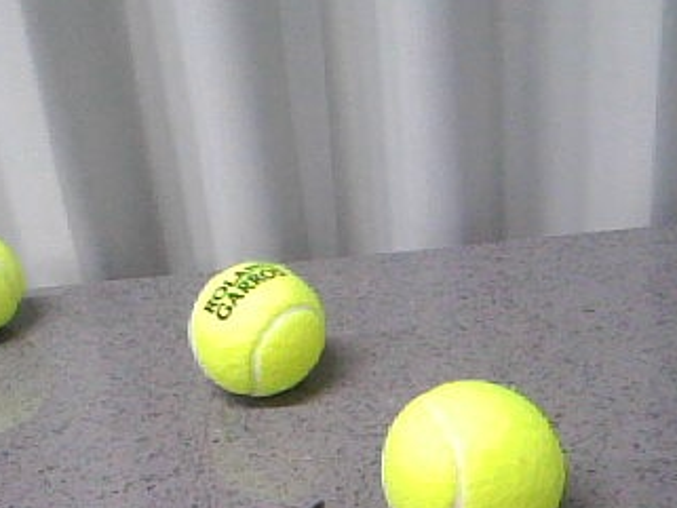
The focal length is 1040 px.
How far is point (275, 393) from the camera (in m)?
0.514
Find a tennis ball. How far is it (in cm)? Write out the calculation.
Pixel: (471, 462)
Edges: (382, 471), (566, 471)
Size in pixels = 566 − 382 = 184 px
Actual size ≈ 6.6 cm
Distance from the camera = focal length × actual size ÷ size in pixels = 1040 × 6.6 ÷ 184 = 37.3 cm
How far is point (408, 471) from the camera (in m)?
0.376
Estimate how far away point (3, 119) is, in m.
0.661
